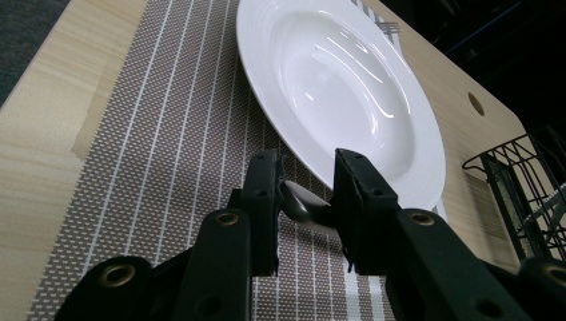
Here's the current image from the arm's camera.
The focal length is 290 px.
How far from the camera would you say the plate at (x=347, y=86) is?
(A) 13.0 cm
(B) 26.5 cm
B
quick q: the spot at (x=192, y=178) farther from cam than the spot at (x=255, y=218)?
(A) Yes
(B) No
A
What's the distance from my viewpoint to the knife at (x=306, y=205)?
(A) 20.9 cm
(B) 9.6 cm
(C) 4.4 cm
B
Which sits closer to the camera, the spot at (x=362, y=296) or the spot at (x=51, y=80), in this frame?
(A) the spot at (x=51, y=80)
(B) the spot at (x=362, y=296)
A
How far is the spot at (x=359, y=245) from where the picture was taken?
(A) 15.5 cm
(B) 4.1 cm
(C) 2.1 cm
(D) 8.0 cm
D
